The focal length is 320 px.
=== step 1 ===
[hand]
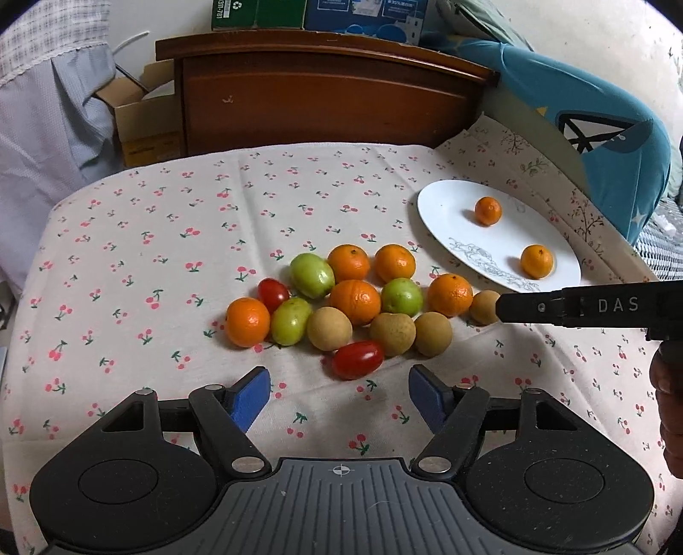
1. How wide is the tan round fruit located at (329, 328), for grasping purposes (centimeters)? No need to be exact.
3 cm
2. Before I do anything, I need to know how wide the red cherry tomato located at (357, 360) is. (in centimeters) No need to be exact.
2 cm
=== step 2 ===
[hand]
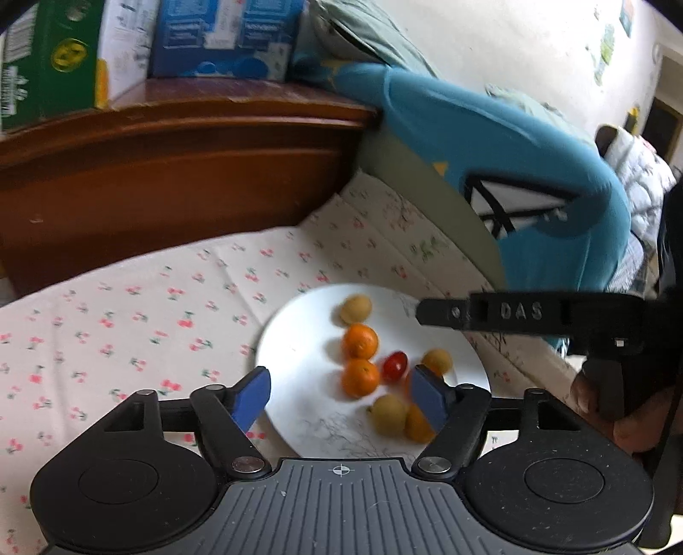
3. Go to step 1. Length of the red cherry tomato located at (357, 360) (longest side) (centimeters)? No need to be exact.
3 cm
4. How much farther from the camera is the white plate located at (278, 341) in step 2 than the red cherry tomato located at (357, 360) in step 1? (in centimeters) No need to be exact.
8 cm
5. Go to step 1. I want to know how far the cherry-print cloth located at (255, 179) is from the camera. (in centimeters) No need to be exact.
32 cm
